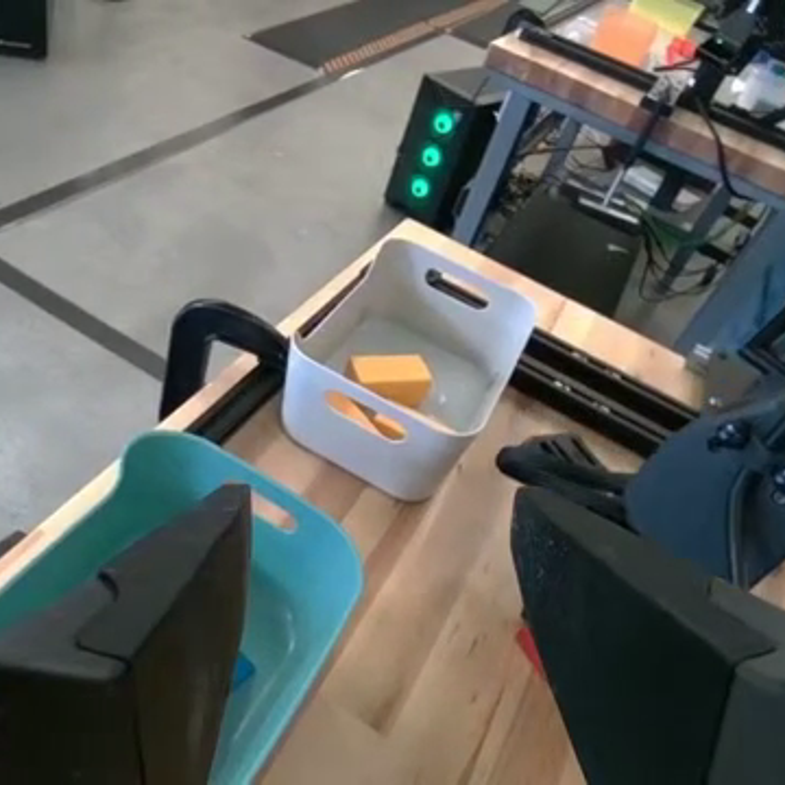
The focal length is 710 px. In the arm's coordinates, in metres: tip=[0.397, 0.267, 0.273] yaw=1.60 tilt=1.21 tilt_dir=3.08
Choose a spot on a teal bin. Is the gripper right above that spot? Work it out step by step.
Teal bin: at (308, 570)
Spot straight below the gripper: below the picture
Gap right in the picture ≈ 0.028 m
Gap up in the picture ≈ 0.153 m
Picture right, in the arm's axes = (cos(yaw), sin(yaw)) = (cos(1.60), sin(1.60)) = (-0.029, 1.000)
Picture up, in the arm's axes = (-sin(yaw), cos(yaw)) = (-1.000, -0.029)
Move = gap right × picture right + gap up × picture up = 0.028 × (-0.029, 1.000) + 0.153 × (-1.000, -0.029) = (-0.154, 0.024) m
Goal = tip + move = (0.397, 0.267) + (-0.154, 0.024) = (0.243, 0.291) m
Distance to move = √((-0.154)² + 0.024²) = 0.156 m
Lined up (within 0.02 m)? 0.156 ≥ 0.02, so no
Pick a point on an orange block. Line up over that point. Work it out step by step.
Orange block: at (395, 373)
Spot straight below the gripper: below the picture
Gap right in the picture ≈ 0.092 m
Gap up in the picture ≈ 0.339 m
Picture right, in the arm's axes = (cos(yaw), sin(yaw)) = (cos(1.60), sin(1.60)) = (-0.029, 1.000)
Picture up, in the arm's axes = (-sin(yaw), cos(yaw)) = (-1.000, -0.029)
Move = gap right × picture right + gap up × picture up = 0.092 × (-0.029, 1.000) + 0.339 × (-1.000, -0.029) = (-0.342, 0.082) m
Goal = tip + move = (0.397, 0.267) + (-0.342, 0.082) = (0.055, 0.349) m
Distance to move = √((-0.342)² + 0.082²) = 0.352 m
Lined up before moving (within 0.02 m)? 0.352 ≥ 0.02, so no
